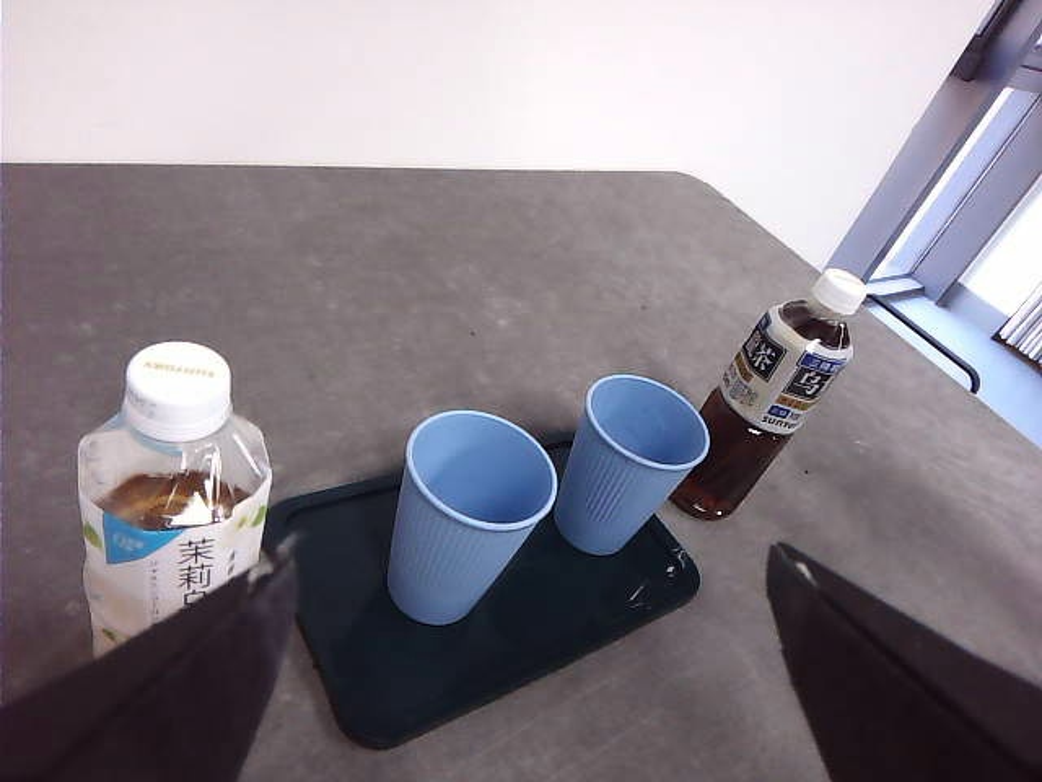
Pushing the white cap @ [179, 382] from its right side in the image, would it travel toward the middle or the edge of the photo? The edge
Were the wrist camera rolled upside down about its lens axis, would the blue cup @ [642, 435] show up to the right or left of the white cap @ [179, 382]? Left
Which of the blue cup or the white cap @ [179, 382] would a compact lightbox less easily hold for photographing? The blue cup
